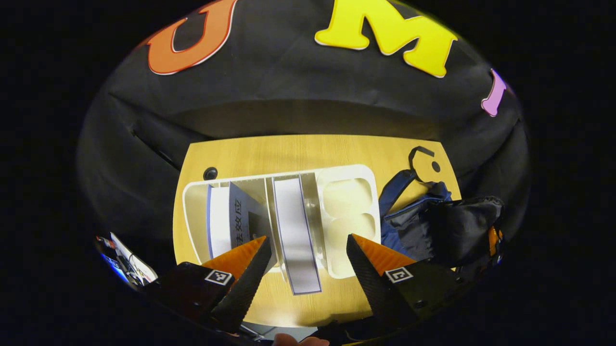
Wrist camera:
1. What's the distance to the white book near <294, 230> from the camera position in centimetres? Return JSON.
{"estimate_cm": 14.7}
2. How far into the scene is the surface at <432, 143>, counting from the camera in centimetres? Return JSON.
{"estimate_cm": 50.7}
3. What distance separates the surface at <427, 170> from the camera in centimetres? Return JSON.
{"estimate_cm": 43.6}
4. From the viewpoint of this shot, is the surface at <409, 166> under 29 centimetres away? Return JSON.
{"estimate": false}
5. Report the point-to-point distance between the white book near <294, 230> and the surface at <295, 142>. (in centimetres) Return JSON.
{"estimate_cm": 35.6}
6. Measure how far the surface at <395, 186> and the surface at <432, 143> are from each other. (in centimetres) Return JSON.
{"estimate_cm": 38.4}
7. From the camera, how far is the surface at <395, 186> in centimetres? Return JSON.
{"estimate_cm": 39.5}
